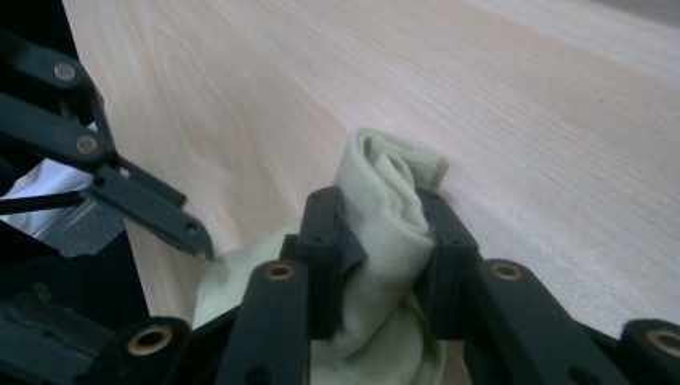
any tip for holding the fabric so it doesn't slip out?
Pinch several folded layers firmly.

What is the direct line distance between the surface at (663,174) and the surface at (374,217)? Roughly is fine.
Looks like 9 cm.

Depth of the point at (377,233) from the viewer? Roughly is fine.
8 cm or so.

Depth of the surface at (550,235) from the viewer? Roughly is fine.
The surface at (550,235) sits about 10 cm away.

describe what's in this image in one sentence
A black robot gripper is pinching a folded pale green cloth over a light wood-grain table, with part of another black gripper reaching in from the left.

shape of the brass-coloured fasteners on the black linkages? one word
Round

